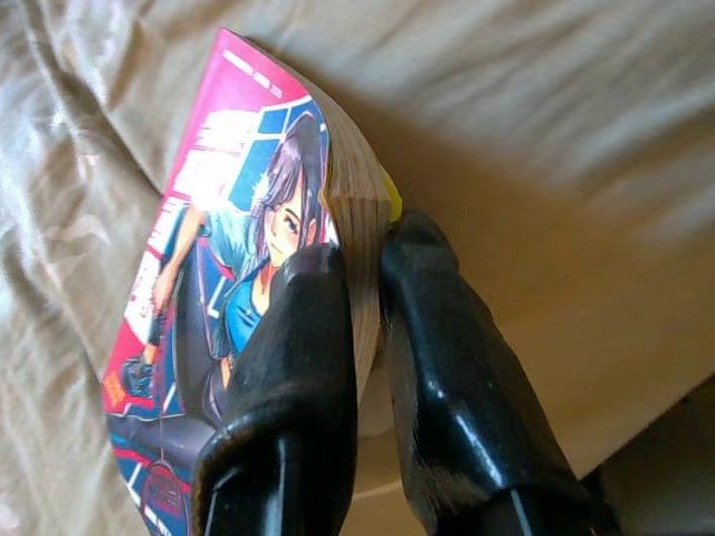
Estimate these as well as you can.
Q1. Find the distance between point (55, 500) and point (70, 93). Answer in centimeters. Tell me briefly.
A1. Estimated: 27.9 cm.

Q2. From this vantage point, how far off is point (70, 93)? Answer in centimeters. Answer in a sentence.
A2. The depth is 28.1 cm.

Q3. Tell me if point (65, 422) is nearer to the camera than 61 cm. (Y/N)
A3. Y

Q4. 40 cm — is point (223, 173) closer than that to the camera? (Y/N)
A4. Y

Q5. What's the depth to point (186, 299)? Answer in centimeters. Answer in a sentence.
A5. I'd say 20.8 cm.

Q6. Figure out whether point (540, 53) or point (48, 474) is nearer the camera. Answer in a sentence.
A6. The nearer one is point (540, 53).

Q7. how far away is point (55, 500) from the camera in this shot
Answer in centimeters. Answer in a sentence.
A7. The camera is 31.7 cm from point (55, 500).

